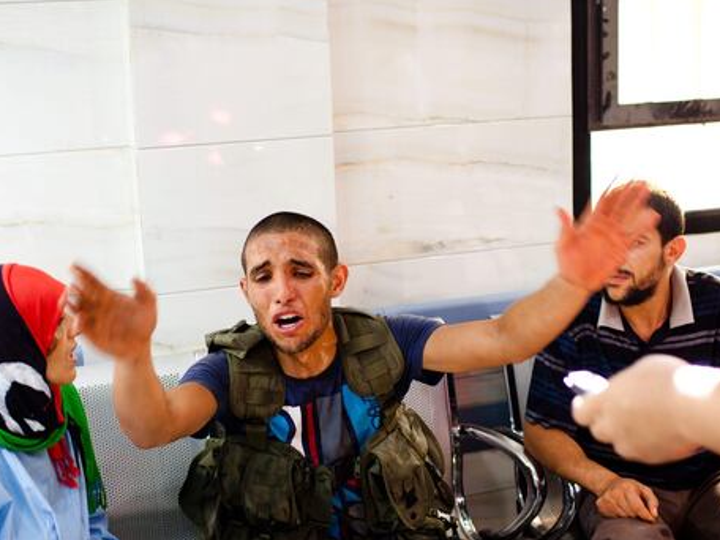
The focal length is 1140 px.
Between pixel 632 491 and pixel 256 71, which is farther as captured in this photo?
pixel 256 71

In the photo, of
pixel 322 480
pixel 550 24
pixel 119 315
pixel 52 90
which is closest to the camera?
pixel 119 315

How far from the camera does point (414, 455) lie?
3.03 metres

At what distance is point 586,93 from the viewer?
456 centimetres

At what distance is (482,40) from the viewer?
433 cm

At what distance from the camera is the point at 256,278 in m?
3.01

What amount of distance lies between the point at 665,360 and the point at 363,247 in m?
2.98

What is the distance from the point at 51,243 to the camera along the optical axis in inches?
150

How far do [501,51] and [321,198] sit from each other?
3.24 feet

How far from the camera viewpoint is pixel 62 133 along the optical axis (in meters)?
3.78

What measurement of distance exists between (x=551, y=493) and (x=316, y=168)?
1341 millimetres

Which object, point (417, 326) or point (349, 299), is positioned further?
point (349, 299)

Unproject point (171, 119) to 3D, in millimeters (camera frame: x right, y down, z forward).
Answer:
(-611, -488, 3709)

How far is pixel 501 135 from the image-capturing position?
4.40m

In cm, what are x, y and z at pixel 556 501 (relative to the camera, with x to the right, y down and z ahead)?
(63, 74, 363)

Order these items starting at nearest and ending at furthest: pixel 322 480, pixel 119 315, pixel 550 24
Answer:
pixel 119 315, pixel 322 480, pixel 550 24

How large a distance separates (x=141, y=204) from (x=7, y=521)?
145 centimetres

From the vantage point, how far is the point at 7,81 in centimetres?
369

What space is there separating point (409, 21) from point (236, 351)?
173 cm

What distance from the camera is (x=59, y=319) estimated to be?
2.71 metres

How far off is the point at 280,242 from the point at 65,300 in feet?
1.99

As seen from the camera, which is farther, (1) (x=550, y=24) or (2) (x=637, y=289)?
(1) (x=550, y=24)

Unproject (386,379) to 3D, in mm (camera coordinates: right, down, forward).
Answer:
(70, 294, 3048)
